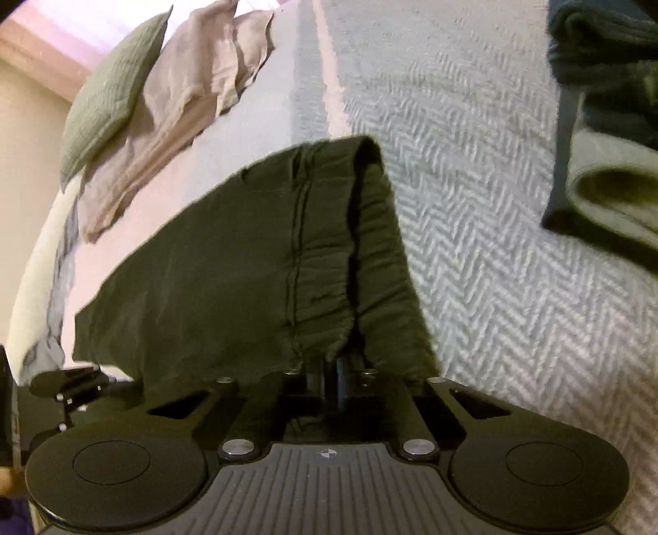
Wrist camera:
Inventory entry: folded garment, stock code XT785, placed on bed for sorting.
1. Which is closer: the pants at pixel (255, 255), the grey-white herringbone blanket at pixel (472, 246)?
grey-white herringbone blanket
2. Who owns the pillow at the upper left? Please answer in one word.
Unknown
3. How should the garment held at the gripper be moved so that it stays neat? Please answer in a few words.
Lift gently, keeping the folds together.
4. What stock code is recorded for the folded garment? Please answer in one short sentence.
The recorded stock code is XT785.
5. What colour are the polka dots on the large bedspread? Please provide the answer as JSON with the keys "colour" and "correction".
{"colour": null, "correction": "The bedspread has no polka dots; it has a herringbone pattern."}
